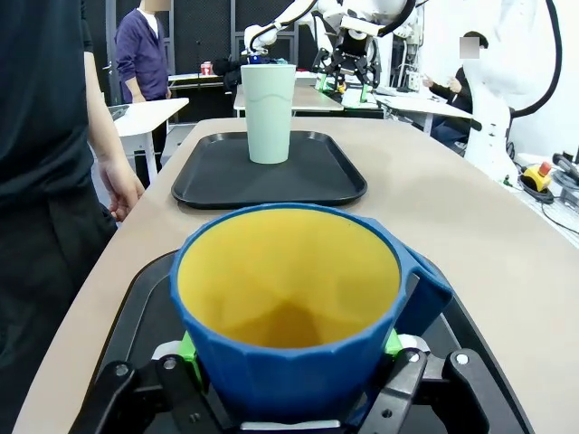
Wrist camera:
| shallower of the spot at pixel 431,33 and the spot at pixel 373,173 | the spot at pixel 373,173 |
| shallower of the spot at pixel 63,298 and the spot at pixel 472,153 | the spot at pixel 63,298 |
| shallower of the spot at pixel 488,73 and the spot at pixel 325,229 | the spot at pixel 325,229 |
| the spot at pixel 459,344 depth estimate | 20.5 cm |
